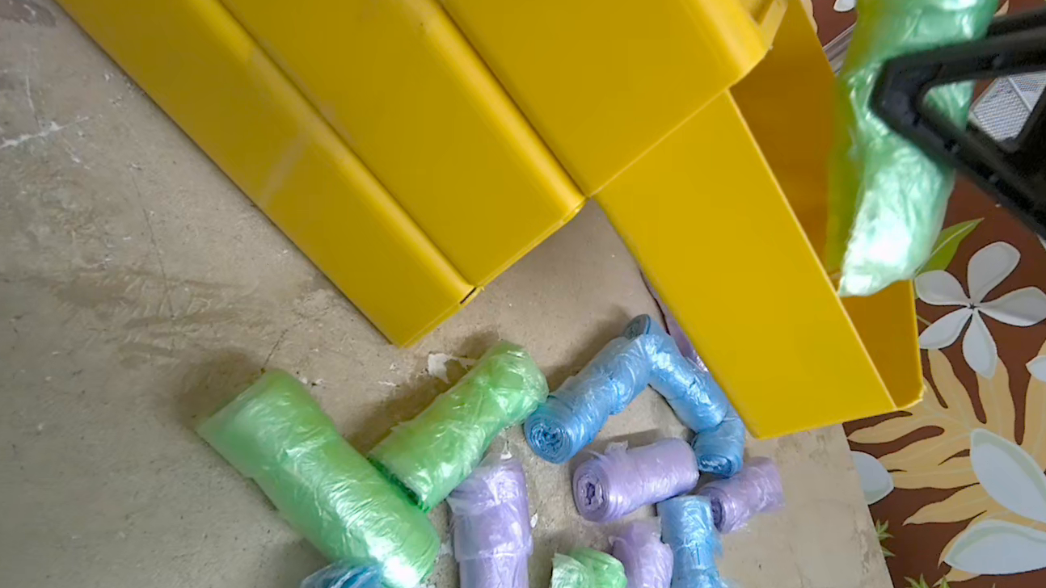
the green roll @ 276,438 length estimate	10.2 centimeters
dist the lilac roll @ 491,508 to the green roll @ 276,438	10.1 centimeters
nearest to cam (the green roll @ 276,438|the lilac roll @ 491,508)	the green roll
